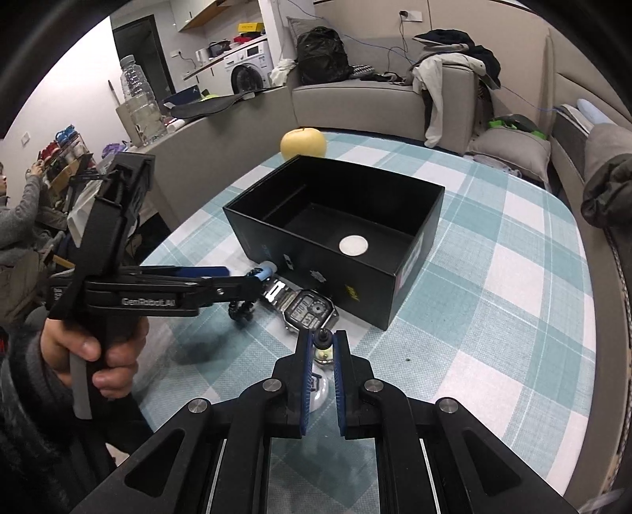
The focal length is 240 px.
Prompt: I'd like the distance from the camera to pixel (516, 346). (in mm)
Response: 155 mm

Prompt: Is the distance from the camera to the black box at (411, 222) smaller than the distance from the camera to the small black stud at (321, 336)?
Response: Nope

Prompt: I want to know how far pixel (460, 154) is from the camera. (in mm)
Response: 1044 mm

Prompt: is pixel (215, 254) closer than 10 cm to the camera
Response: Nope

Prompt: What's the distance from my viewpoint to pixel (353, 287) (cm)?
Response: 17.1 cm

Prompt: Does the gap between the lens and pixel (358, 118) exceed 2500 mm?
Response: Nope

